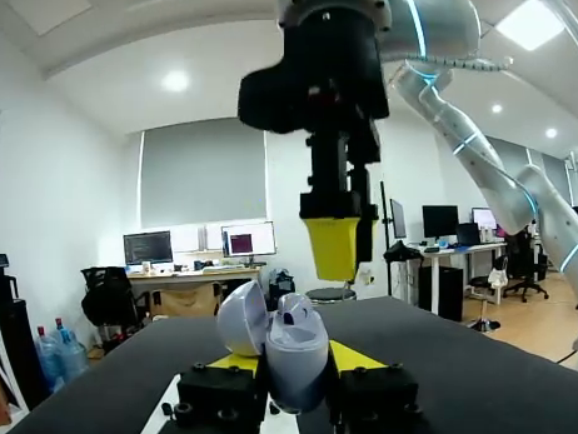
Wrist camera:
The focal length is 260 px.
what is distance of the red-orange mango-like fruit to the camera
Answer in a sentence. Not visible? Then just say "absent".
absent
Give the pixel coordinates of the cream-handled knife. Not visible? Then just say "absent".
absent
